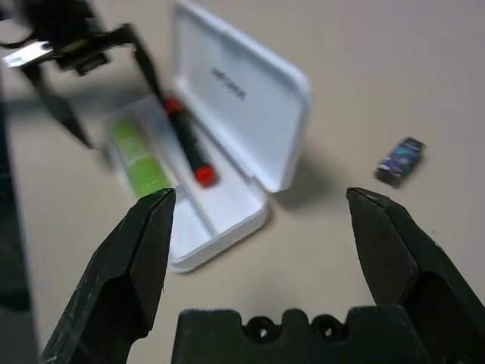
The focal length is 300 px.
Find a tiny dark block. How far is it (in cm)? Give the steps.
Pixel: (401, 161)
Endpoints: (389, 152), (411, 171)
Span in the image = sqrt((411 - 389)**2 + (171 - 152)**2) = 29 px
Real span ~ 2.2 cm
Depth = focal length * real span / span in the image = 300 * 2.2 / 29 = 22.8 cm
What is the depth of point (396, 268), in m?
0.09
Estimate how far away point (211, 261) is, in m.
0.21
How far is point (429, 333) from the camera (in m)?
0.08
